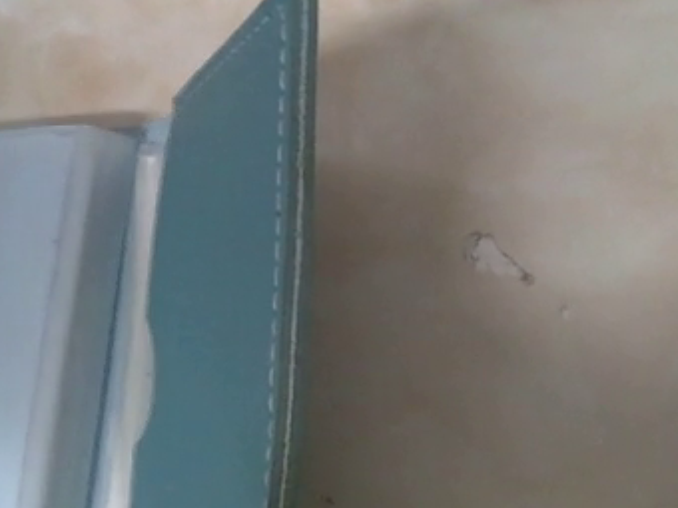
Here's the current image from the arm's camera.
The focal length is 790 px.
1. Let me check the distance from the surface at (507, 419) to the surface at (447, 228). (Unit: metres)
0.032
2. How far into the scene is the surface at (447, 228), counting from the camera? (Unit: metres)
0.132
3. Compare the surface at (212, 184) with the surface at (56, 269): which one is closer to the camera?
surface at (212, 184)
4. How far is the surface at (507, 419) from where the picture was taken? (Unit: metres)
0.121
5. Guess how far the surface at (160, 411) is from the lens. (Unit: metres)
0.120
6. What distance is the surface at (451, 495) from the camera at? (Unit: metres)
0.121
